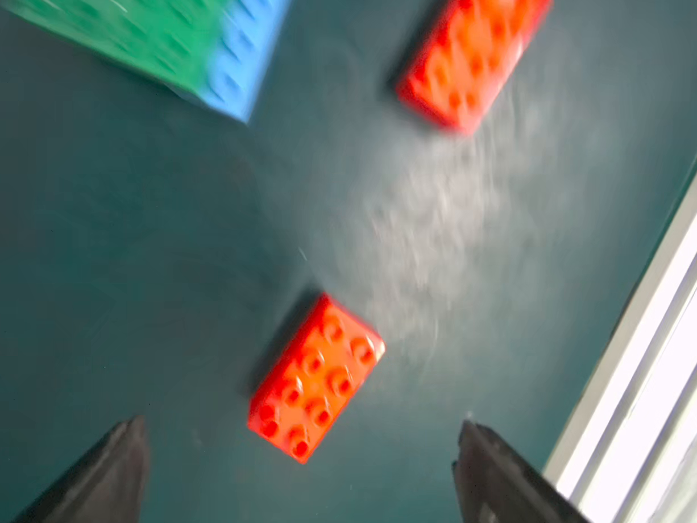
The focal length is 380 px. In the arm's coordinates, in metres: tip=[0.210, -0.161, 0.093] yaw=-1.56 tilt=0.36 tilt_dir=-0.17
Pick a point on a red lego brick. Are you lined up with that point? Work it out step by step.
Red lego brick: at (334, 352)
Going straight down, the gripper lands at: (293, 330)
Gap right in the picture ≈ 0.017 m
Gap up in the picture ≈ -0.006 m
Picture right, in the arm's axes = (cos(yaw), sin(yaw)) = (cos(-1.56), sin(-1.56)) = (0.011, -1.000)
Picture up, in the arm's axes = (-sin(yaw), cos(yaw)) = (1.000, 0.011)
Move = gap right × picture right + gap up × picture up = 0.017 × (0.011, -1.000) + (-0.006) × (1.000, 0.011) = (-0.006, -0.017) m
New position = tip + move = (0.210, -0.161) + (-0.006, -0.017) = (0.204, -0.178) m
Length of the move = √((-0.006)² + (-0.017)²) = 0.018 m
Lined up (within 0.02 m)? 0.018 < 0.02, so yes
